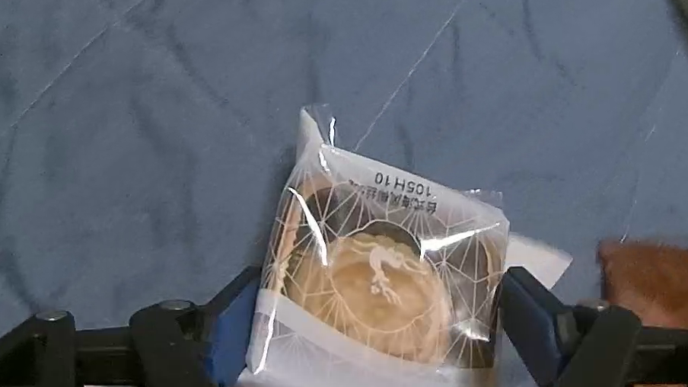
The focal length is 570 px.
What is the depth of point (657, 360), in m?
0.09
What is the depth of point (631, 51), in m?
0.24
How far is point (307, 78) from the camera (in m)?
0.20
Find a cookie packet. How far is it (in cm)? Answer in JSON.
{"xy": [377, 301], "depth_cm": 12.8}
